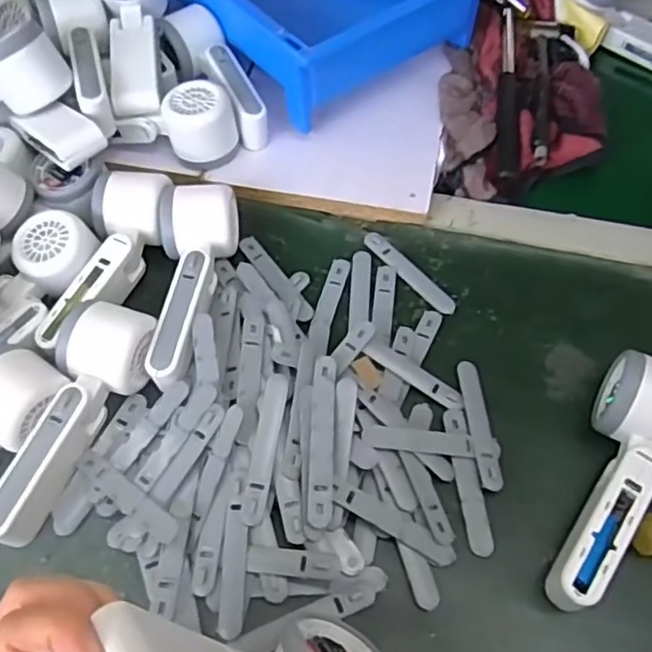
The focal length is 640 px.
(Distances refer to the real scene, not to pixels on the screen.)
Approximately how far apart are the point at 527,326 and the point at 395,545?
0.193 m

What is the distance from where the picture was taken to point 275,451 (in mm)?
411

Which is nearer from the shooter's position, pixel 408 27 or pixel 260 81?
pixel 408 27

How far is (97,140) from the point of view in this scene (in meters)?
0.490

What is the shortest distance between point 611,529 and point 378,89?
426mm

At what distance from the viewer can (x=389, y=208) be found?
0.523m

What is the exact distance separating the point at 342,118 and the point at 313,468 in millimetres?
338

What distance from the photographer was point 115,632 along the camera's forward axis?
252mm

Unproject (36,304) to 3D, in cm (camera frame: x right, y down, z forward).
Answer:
(-21.3, -1.6, 46.6)

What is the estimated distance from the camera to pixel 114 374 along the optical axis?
1.412 ft

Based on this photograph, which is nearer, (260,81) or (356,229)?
(356,229)

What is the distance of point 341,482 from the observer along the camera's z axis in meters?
0.403

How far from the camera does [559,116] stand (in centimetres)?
56.6

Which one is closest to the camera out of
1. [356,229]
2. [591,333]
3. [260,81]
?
[591,333]

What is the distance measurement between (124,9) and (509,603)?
56.1cm

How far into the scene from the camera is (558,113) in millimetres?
566

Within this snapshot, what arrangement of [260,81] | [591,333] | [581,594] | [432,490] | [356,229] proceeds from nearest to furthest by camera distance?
1. [581,594]
2. [432,490]
3. [591,333]
4. [356,229]
5. [260,81]

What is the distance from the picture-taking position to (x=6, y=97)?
0.503m

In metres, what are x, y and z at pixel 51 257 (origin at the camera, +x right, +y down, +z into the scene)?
(-0.203, -0.051, 0.467)

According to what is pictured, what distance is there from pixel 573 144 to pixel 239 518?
0.421m

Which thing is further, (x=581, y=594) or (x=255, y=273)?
(x=255, y=273)

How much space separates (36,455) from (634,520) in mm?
362

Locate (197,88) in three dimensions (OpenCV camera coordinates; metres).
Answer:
(-0.109, -0.202, 0.531)
